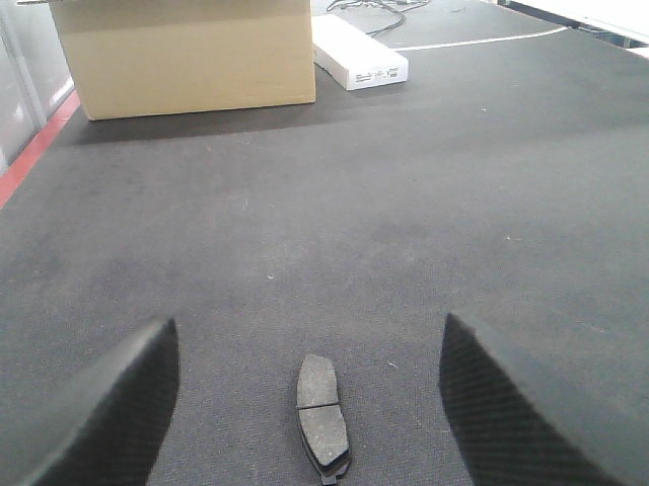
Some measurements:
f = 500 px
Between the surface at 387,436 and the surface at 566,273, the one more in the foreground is the surface at 387,436.
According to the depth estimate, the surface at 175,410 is 15.8 in from the camera.
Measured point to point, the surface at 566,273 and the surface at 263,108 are 25.8 in apart.
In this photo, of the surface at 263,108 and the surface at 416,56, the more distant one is the surface at 416,56.
